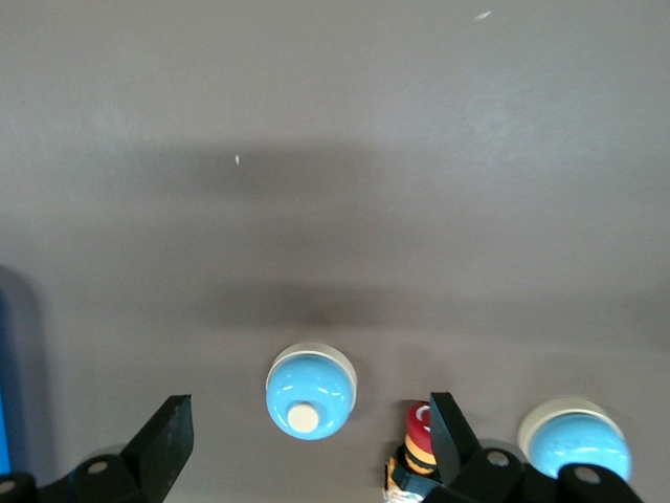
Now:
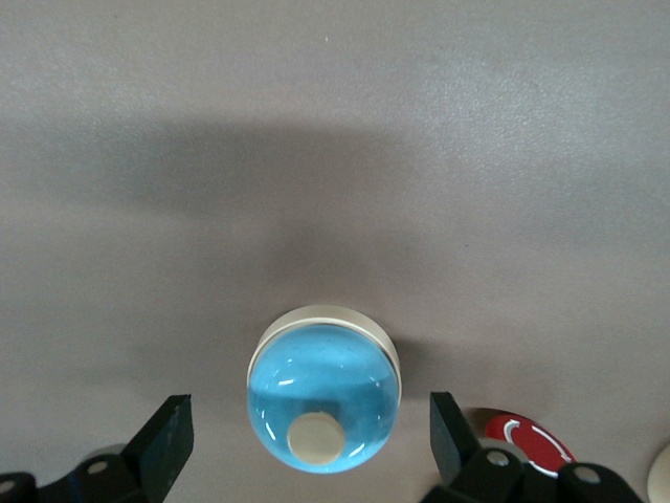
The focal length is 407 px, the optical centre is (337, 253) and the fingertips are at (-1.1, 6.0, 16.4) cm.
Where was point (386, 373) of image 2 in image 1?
[345, 384]
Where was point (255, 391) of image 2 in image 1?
[270, 393]
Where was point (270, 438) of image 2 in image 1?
[276, 415]
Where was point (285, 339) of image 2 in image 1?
[287, 363]
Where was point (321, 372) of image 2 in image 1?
[307, 382]
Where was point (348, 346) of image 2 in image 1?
[323, 368]
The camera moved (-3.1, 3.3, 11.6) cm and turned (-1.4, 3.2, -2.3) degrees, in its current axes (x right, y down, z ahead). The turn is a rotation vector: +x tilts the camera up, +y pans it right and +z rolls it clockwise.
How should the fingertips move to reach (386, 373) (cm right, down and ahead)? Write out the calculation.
Match in image 1: (345, 384)
Lens distortion: small
Corrected for the turn = (345, 384) rotated by (1.4, -3.2, 2.3) degrees = (317, 373)
Parallax in x = 317 - 386 = -69 px
Pixels from centre = 317 - 337 = -20 px
Depth = (focal length × move right - pixels from centre × move ahead) / parallax = (407 × (-3.1) - (-20) × 11.6) / (-69) = (-1261.7 - (-232)) / (-69) = -1029.7 / (-69) = 14.9 cm
Right of the camera = (x - centre x) × depth / focal length = (386 - 337) × 14.9 / 407 = 1.8 cm
Down from the camera = (y - centre y) × depth / focal length = (373 - 253) × 14.9 / 407 = 4.4 cm
From the fingertips = (right, down, depth) - fingertips = (1.8, 4.4, 14.9) - (-1.1, 6.0, 16.4) = (2.9, -1.6, -1.5) cm
Between the fingers? maybe
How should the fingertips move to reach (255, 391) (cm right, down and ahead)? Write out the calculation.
Match in image 1: (270, 393)
Lens distortion: small, but there's too little parallax to triangulate reliably
Depth ≈ 14.7 cm
Right of the camera = (x - centre x) × depth / focal length = (255 - 337) × 14.7 / 407 = -3.0 cm
Down from the camera = (y - centre y) × depth / focal length = (391 - 253) × 14.7 / 407 = 5.0 cm
From the fingertips = (right, down, depth) - fingertips = (-3.0, 5.0, 14.7) - (-1.1, 6.0, 16.4) = (-1.9, -1.0, -1.7) cm
Between the fingers? maybe
